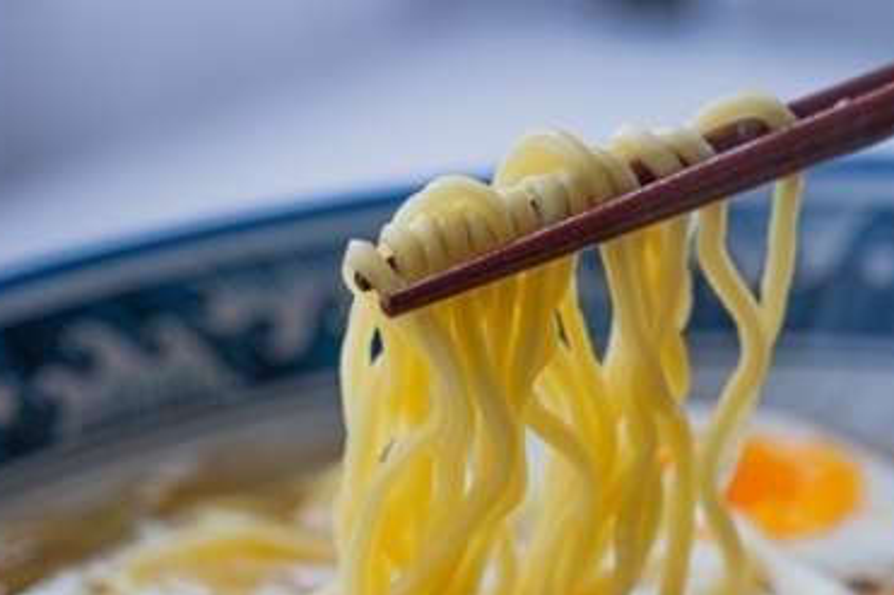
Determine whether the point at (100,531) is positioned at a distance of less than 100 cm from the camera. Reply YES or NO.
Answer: YES.
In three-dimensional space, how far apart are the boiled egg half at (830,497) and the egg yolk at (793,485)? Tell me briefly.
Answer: I'd say 0.8 cm.
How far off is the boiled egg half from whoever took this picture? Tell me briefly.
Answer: Close to 49.8 cm.
